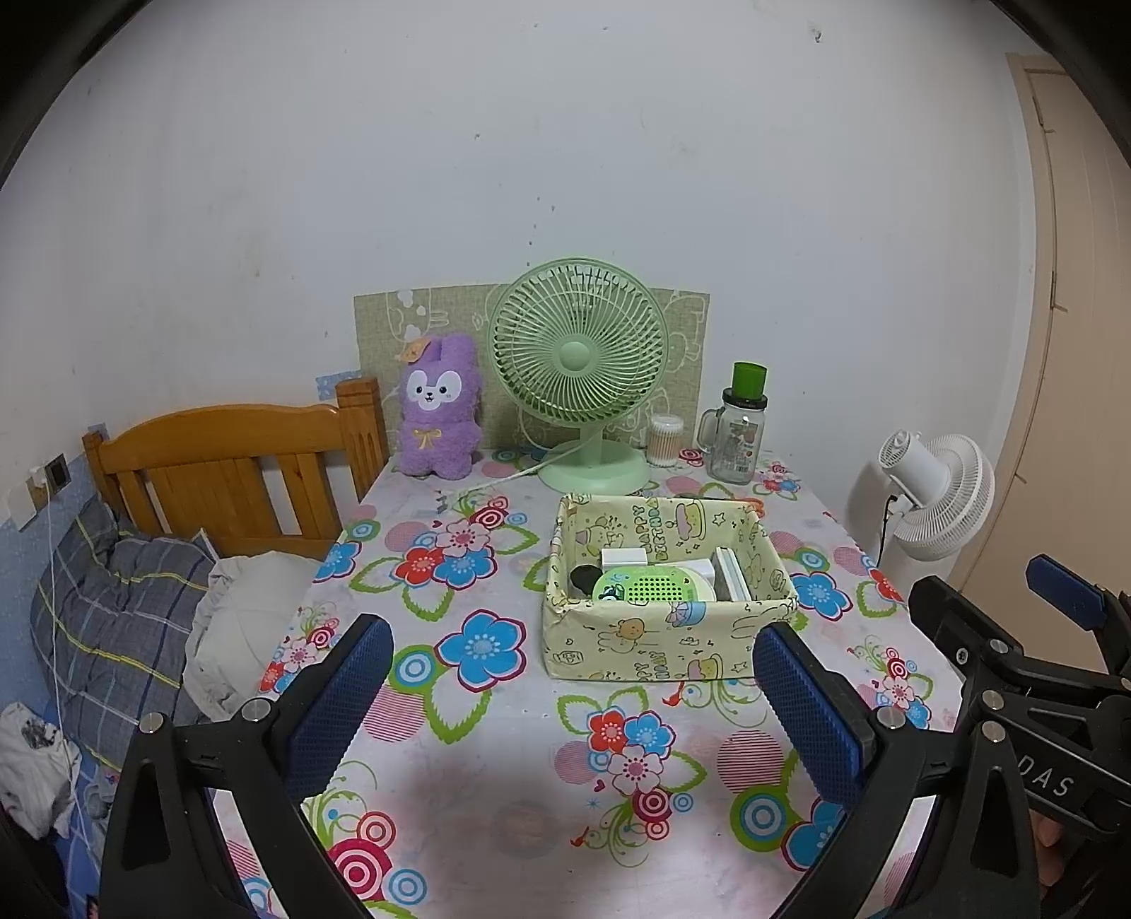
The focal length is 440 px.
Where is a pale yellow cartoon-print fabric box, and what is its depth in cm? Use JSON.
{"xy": [591, 640], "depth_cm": 31.3}
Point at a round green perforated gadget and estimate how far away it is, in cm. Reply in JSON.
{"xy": [637, 582], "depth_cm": 36.9}
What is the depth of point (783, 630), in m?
0.098
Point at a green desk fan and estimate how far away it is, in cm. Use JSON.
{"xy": [579, 336], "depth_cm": 46.4}
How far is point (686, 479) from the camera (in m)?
0.663
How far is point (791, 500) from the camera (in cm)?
61.2
